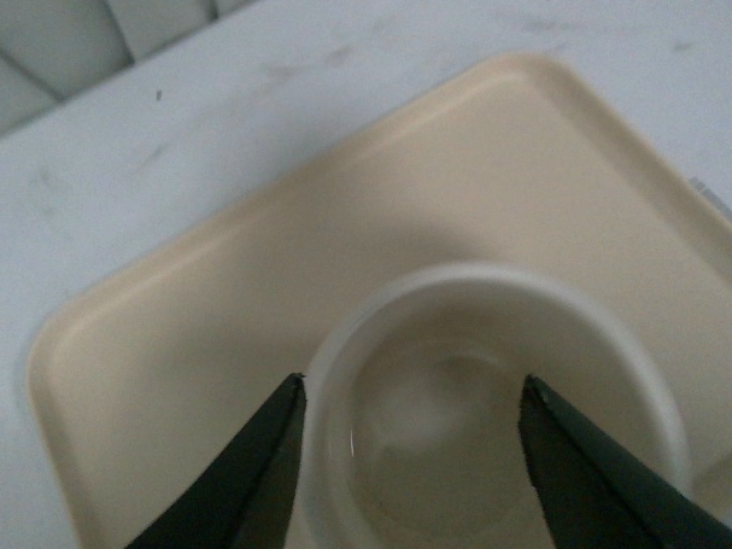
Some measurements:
Prompt: Of the plate near (201, 295) and the mug near (457, 451), which has the smaller depth?
Response: The mug.

Prompt: What's the as-the-crow-flies distance from the mug near (457, 451) to the plate near (201, 295)?
Response: 13.3 cm.

Prompt: Is distance camera to the surface at (583, 237) smaller than 50 cm?
Response: Yep.

Prompt: Estimate depth: the surface at (255, 86).
Response: 27.2 cm.

Prompt: What is the depth value of the surface at (440, 513)?
Response: 18.1 cm.

Prompt: Checking: how far is the surface at (573, 208) from the surface at (404, 184)?
Response: 8.1 cm.

Prompt: Is distance camera to the surface at (573, 208) smaller than 9 cm?
Response: Nope.

Prompt: Going by depth from the camera, is the surface at (265, 352) the nearer one relative to the surface at (274, 135)?
Response: Yep.

